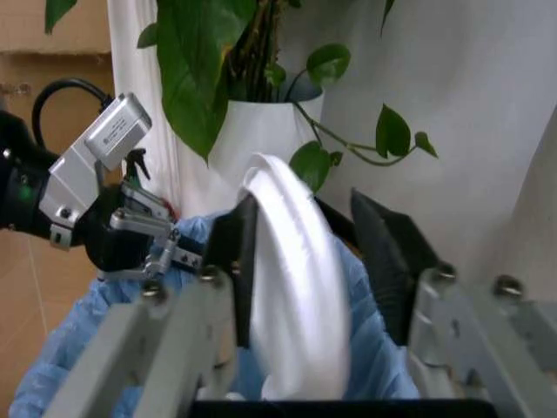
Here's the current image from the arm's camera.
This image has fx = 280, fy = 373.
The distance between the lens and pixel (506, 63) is 60.9 centimeters.
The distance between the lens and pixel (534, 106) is 58.9 centimeters.
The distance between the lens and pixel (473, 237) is 72.3 centimeters.
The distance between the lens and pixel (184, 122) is 46.8 centimeters.
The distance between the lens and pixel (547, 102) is 57.3 centimeters.
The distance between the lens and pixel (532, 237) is 28.2 centimeters.
